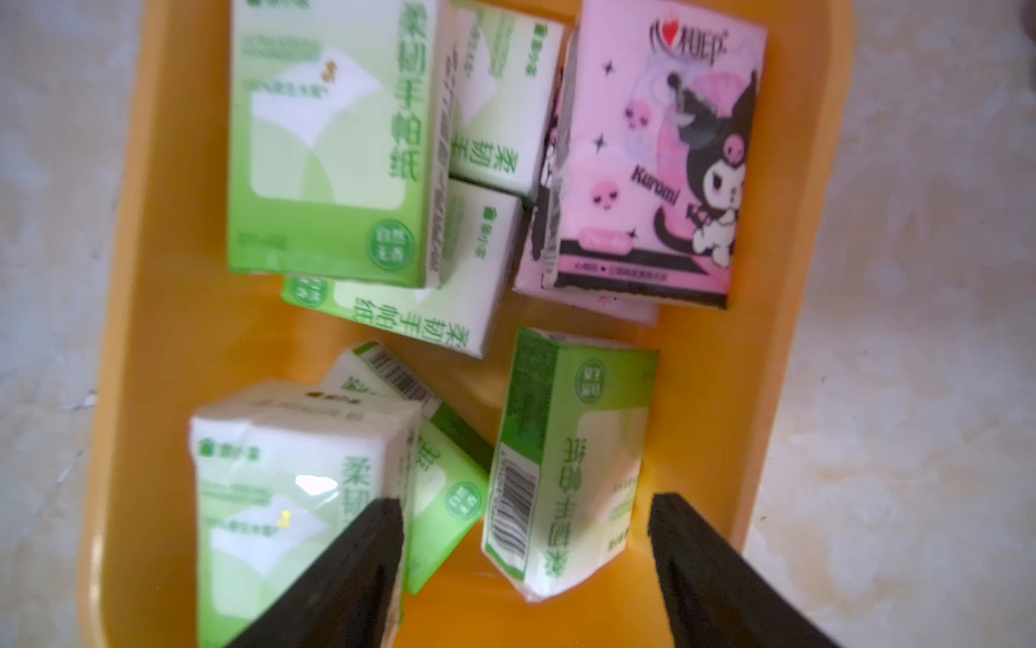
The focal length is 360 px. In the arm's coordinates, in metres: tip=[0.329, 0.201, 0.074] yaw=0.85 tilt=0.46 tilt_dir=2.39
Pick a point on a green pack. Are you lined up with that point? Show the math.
Green pack: pixel (570, 446)
Where the gripper would land: (521, 496)
Error right in the picture: about 0.014 m
Error up in the picture: about 0.014 m
Picture right, in the arm's axes = (cos(yaw), sin(yaw)) = (cos(0.85), sin(0.85)) = (0.660, 0.751)
Picture up, in the arm's axes = (-sin(yaw), cos(yaw)) = (-0.751, 0.660)
Move = error right * picture right + error up * picture up = 0.014 * (0.660, 0.751) + 0.014 * (-0.751, 0.660) = (-0.001, 0.020) m
Goal = tip + move = (0.329, 0.201) + (-0.001, 0.020) = (0.328, 0.221) m
Distance to move = sqrt((-0.001)^2 + 0.020^2) = 0.02002 m
Lined up (within 0.02 m)? 0.02002 >= 0.02, so no
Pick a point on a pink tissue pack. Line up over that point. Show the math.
Pink tissue pack: pixel (660, 90)
Where the gripper would land: (521, 496)
Error right in the picture: about 0.035 m
Error up in the picture: about 0.108 m
Picture right, in the arm's axes = (cos(yaw), sin(yaw)) = (cos(0.85), sin(0.85)) = (0.660, 0.751)
Picture up, in the arm's axes = (-sin(yaw), cos(yaw)) = (-0.751, 0.660)
Move = error right * picture right + error up * picture up = 0.035 * (0.660, 0.751) + 0.108 * (-0.751, 0.660) = (-0.058, 0.098) m
Goal = tip + move = (0.329, 0.201) + (-0.058, 0.098) = (0.271, 0.299) m
Distance to move = sqrt((-0.058)^2 + 0.098^2) = 0.114 m
Already lined up (within 0.02 m)? 0.114 >= 0.02, so no
